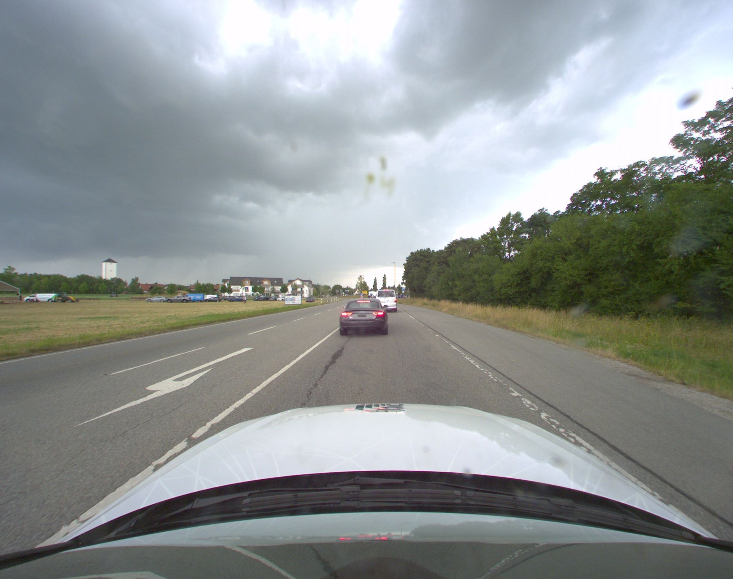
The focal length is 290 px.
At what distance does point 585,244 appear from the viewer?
17608 mm

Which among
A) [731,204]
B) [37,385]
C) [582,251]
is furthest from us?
[582,251]

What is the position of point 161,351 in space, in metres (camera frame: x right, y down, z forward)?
(-5.92, 1.78, 8.65)

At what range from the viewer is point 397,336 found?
35.0ft

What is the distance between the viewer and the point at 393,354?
7.40 metres

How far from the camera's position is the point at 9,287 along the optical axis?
62041 millimetres

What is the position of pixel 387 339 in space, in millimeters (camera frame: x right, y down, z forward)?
(740, 1677, 9977)

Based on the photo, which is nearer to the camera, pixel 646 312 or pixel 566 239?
pixel 646 312

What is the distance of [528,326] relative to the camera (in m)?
13.4

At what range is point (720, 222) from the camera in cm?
1073

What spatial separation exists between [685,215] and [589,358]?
33.4 feet

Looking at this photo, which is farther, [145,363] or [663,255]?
[663,255]

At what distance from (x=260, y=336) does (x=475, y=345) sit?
25.9 feet

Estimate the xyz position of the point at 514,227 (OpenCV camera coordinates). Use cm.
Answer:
(2074, -853, 4047)

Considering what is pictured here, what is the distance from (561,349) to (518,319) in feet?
21.3

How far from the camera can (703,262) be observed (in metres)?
11.1

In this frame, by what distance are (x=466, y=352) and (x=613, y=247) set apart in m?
11.0

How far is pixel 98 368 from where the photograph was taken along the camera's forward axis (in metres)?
6.71

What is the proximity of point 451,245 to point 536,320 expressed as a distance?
156 feet

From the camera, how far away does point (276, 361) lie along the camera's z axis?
696cm

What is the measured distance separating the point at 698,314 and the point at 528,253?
29.1ft

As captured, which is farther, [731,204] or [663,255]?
[663,255]

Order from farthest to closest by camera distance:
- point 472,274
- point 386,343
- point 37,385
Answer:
point 472,274, point 386,343, point 37,385
